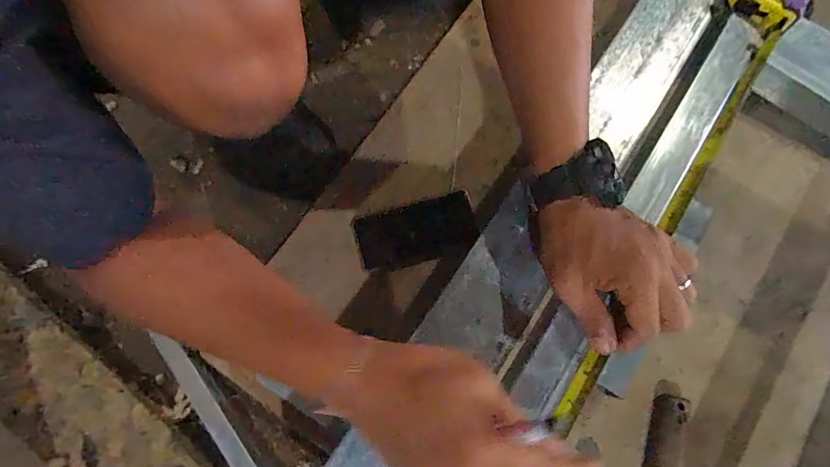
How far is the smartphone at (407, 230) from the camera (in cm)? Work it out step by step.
Edge pixels: (358, 249), (475, 218)
True size across the view ≈ 16.6 cm
Apparent size = sqrt((475 - 358)^2 + (249 - 218)^2) = 121 px
Focal length ≈ 430 px
Distance = focal length * true size / apparent size = 430 * 16.6 / 121 = 59.0 cm
